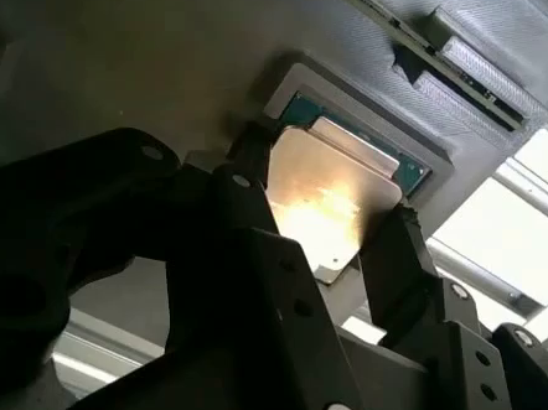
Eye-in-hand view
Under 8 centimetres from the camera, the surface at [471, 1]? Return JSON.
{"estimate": false}
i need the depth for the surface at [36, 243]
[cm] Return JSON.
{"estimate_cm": 7.4}
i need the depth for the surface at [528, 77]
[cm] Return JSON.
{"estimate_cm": 13.8}
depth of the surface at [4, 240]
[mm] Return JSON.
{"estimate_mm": 72}
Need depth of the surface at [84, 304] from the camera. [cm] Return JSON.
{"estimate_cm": 19.6}
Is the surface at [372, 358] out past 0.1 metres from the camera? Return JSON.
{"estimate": false}
